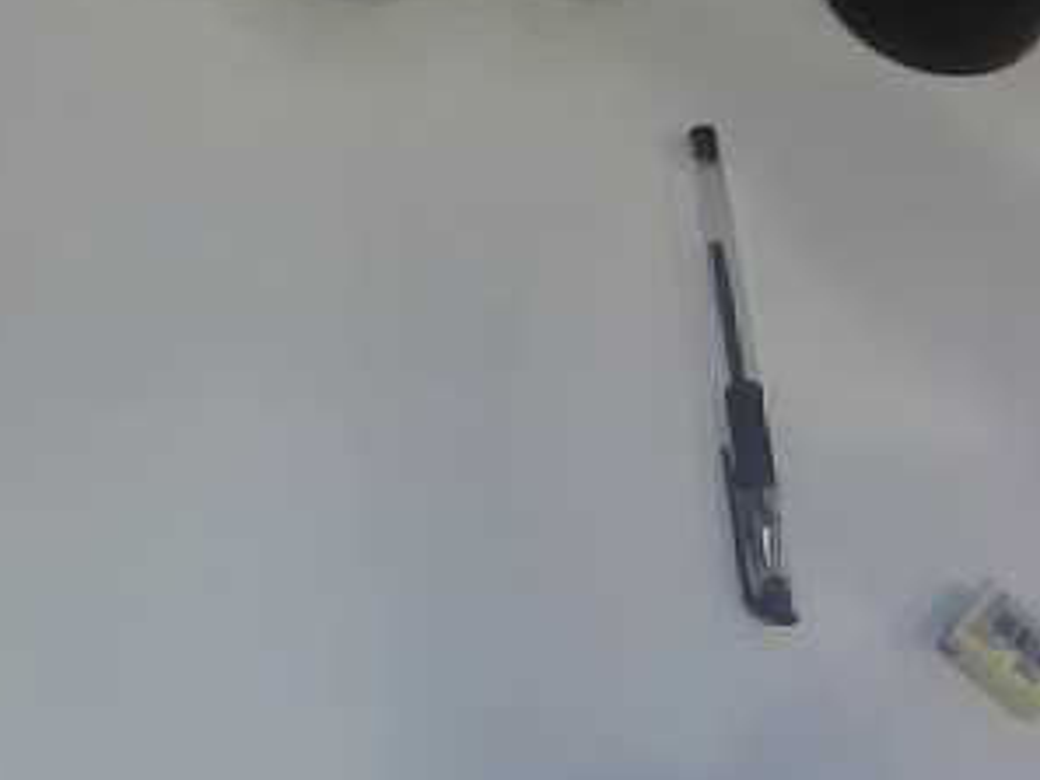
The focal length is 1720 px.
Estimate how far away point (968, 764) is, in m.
0.438
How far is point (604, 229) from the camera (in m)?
0.469
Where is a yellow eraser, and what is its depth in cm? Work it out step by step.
Pixel: (999, 641)
Edges: (981, 687), (1039, 621)
Span in pixels = sqrt((1039 - 981)**2 + (687 - 621)**2) = 88 px
Real span ~ 2.3 cm
Depth = focal length * real span / span in pixels = 1720 * 2.3 / 88 = 45.0 cm
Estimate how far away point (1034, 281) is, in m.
0.501
